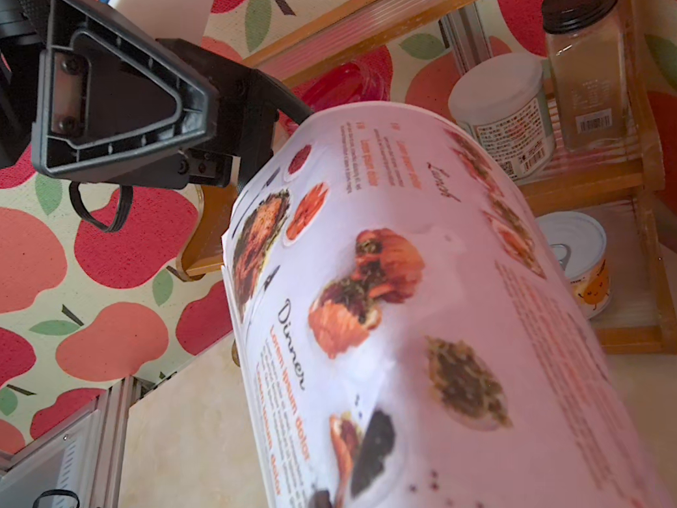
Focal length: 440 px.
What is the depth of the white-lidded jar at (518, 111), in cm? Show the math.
Physical size ≈ 8.7 cm
Edges: (474, 67), (554, 148)
Size in the image = √((554 - 474)² + (148 - 67)²) = 114 px
Distance from the camera = focal length × physical size / size in the image = 440 × 8.7 / 114 = 33.6 cm
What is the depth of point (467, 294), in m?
0.10
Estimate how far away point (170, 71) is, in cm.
14.4
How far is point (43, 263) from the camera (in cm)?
62.7
